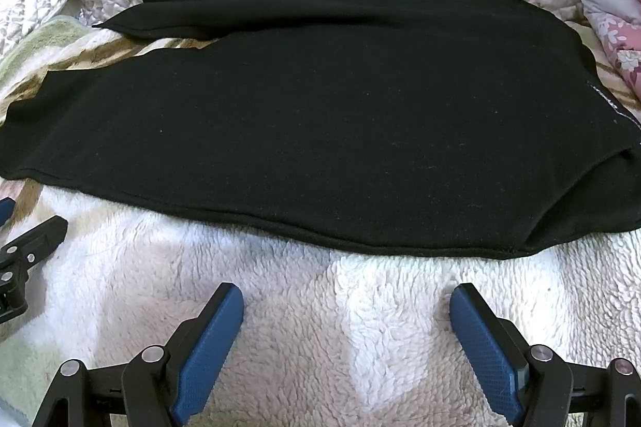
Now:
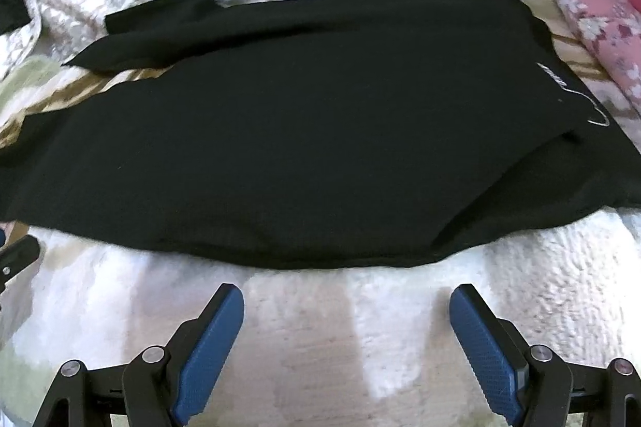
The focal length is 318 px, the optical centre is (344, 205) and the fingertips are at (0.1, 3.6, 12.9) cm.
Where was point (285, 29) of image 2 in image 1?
[337, 17]
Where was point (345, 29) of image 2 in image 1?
[395, 26]
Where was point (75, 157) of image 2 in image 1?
[102, 117]
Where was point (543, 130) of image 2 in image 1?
[608, 145]
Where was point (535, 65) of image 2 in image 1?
[588, 86]
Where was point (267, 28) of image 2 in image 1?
[320, 13]
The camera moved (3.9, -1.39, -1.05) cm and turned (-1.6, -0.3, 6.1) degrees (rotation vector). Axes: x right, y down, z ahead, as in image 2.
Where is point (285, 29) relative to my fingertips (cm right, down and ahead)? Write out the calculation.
In image 1: (337, 17)
Lens distortion: too large to triangulate
Estimated depth ≈ 23.6 cm
Right of the camera ≈ -5.0 cm
Down from the camera ≈ -14.9 cm
Offset = (right, down, depth) − fingertips = (-5.0, -14.9, 23.6) − (0.1, 3.6, 12.9) = (-5.1, -18.5, 10.7) cm
If I closed now, would that point be between the fingertips? no
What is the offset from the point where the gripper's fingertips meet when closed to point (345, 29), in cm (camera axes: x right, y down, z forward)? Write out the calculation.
In image 1: (395, 26)
Lens distortion: too large to triangulate
Estimated depth ≈ 23.0 cm
Right of the camera ≈ 0.1 cm
Down from the camera ≈ -14.3 cm
Offset = (right, down, depth) − fingertips = (0.1, -14.3, 23.0) − (0.1, 3.6, 12.9) = (0.0, -17.9, 10.1) cm
If I closed now, would that point be between the fingertips? no
